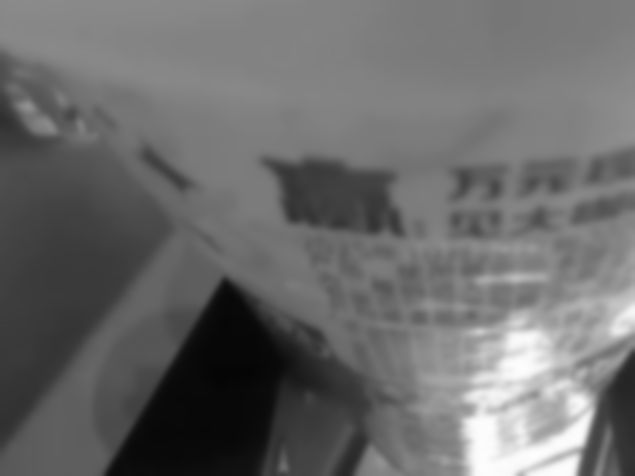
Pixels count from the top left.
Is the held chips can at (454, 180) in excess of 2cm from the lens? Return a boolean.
true

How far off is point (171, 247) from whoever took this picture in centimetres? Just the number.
33.6

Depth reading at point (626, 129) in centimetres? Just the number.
3.5

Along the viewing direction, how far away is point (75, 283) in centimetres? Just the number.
32.5

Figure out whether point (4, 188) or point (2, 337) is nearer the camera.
point (2, 337)

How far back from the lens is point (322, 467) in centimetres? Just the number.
26.9

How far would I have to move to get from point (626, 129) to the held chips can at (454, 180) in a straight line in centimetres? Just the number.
1.1

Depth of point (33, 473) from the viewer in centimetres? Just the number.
27.6

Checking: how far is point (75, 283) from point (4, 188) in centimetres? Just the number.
7.6

